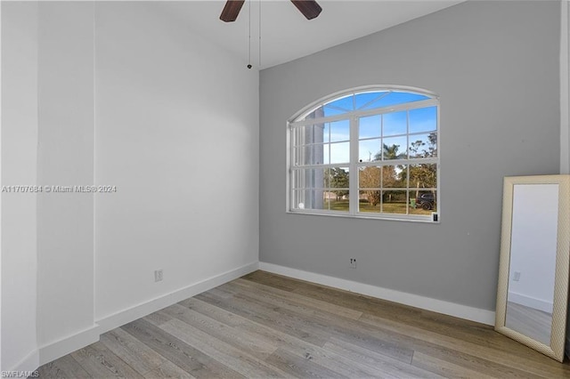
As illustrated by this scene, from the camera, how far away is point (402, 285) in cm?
284

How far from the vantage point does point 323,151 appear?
3.56 meters

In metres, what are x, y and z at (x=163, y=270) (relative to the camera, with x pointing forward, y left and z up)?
(2.72, 1.31, -0.88)

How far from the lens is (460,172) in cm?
254

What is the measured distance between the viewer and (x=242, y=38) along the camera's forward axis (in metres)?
3.13

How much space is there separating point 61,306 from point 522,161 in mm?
4018

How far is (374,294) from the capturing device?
9.83 ft

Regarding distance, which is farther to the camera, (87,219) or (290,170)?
(290,170)

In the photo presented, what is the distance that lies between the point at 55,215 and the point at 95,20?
5.50ft

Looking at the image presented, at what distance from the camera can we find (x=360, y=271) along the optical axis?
3.11m

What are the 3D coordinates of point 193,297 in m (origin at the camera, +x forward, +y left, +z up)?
(2.95, 1.07, -1.26)

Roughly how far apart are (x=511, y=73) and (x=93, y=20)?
3692 millimetres

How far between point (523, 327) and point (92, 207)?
3.72 m

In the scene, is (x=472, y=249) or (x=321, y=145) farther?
(x=321, y=145)

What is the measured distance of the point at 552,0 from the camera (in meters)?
2.13

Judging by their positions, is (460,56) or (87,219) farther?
(460,56)

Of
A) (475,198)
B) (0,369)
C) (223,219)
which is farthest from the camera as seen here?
(223,219)

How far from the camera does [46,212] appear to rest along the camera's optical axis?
1.86m

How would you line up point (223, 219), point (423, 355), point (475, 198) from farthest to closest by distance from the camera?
1. point (223, 219)
2. point (475, 198)
3. point (423, 355)

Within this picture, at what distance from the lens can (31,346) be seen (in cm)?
174

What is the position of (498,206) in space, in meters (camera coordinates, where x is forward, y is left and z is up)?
(2.37, -1.99, -0.16)

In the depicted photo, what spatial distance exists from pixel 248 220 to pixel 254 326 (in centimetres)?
172

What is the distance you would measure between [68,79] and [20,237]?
1218 mm
